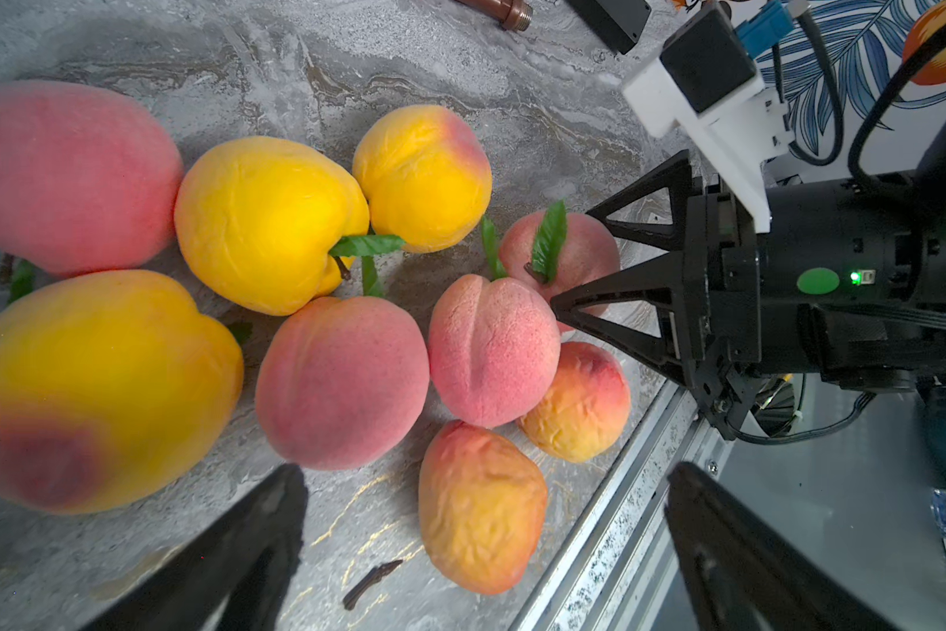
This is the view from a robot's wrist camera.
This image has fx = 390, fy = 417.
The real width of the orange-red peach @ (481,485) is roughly 6 cm.
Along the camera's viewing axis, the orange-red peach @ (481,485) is 19 cm out.
